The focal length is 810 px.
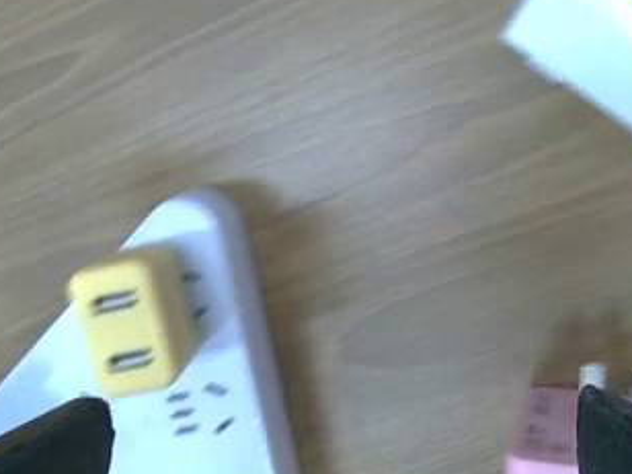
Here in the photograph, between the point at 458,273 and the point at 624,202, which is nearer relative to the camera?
the point at 624,202

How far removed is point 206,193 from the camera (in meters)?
0.300

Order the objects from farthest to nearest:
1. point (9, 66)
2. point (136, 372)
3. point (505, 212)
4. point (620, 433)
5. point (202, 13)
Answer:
point (9, 66), point (202, 13), point (505, 212), point (136, 372), point (620, 433)

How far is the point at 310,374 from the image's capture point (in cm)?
30.9

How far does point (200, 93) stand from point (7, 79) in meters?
0.085

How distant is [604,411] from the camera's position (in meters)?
0.127

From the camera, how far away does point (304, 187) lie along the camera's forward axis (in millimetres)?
296

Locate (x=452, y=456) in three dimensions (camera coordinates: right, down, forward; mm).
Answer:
(51, 82, 295)

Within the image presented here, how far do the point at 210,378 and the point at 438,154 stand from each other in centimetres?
11.2

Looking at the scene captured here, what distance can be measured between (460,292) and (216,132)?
0.106m

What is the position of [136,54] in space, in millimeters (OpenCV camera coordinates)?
(-66, -67, 310)

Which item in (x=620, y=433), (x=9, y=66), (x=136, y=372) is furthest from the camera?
(x=9, y=66)

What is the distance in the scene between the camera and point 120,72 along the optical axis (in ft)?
1.029

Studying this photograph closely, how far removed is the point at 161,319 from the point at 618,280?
14.8 centimetres

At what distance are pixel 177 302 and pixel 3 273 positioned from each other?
5.09 inches

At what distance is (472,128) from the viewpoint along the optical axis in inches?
10.68

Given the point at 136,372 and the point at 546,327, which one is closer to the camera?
the point at 136,372

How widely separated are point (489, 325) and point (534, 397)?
0.097 feet

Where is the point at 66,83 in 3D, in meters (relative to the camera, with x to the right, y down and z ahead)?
(-0.095, -0.058, 0.323)

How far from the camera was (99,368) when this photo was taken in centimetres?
24.1

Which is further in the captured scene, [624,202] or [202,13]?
[202,13]

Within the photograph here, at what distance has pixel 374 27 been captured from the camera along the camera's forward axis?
0.277 metres

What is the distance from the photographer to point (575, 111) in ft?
0.850
